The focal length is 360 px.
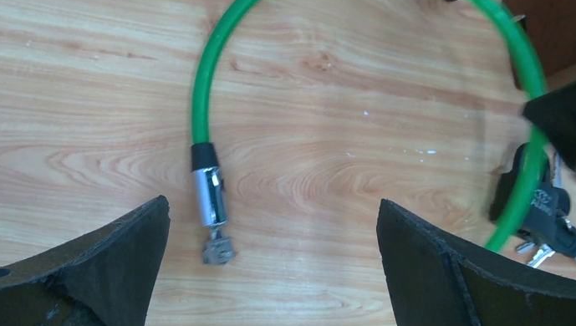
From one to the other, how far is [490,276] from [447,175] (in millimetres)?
267

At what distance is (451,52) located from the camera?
347 millimetres

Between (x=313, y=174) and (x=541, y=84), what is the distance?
200mm

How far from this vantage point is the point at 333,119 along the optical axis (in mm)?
300

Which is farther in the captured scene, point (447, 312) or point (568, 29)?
point (568, 29)

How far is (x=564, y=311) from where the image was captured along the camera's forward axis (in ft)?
0.182

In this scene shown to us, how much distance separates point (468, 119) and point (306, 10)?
0.180m

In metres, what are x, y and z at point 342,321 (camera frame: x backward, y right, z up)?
(-0.277, 0.041, -0.121)

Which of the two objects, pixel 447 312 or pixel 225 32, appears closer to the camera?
pixel 447 312

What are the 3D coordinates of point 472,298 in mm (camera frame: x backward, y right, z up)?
(-80, 40, -30)

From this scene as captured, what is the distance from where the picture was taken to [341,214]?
0.290 metres

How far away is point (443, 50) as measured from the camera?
1.130ft

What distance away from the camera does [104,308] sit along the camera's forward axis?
0.090 metres

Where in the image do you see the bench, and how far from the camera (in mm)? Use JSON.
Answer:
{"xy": [40, 87], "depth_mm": 238}

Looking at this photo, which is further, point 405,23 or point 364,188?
point 405,23

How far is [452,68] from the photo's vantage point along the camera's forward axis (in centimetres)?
34.4

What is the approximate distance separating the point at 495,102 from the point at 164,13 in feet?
1.018

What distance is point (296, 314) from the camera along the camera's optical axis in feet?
0.876
